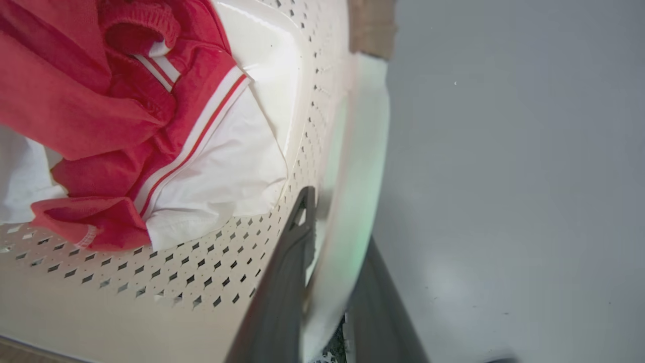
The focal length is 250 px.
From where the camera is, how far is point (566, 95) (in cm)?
33.0

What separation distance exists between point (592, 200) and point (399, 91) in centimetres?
35.2

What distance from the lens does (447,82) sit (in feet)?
1.094

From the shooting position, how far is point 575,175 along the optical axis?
1.175ft

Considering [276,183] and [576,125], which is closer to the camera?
[276,183]

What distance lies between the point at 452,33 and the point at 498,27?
0.058 meters

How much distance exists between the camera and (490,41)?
310 mm

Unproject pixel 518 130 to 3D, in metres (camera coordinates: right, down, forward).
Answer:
(0.286, -0.069, 0.349)

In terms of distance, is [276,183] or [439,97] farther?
[439,97]

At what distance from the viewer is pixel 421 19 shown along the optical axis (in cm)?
30.6

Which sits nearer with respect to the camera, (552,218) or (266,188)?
(266,188)

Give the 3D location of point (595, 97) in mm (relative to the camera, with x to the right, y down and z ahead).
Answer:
(388, -114, 328)

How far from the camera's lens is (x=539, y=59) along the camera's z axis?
1.031 feet

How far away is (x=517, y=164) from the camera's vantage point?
362 millimetres

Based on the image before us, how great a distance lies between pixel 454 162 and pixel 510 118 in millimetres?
95

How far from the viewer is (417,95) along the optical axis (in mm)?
342

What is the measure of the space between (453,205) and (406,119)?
157 millimetres

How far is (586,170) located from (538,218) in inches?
3.80

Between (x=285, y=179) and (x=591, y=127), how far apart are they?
1.464 feet

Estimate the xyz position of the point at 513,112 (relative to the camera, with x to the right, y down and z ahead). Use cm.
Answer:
(27.3, -9.3, 34.2)

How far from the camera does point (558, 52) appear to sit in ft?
1.015
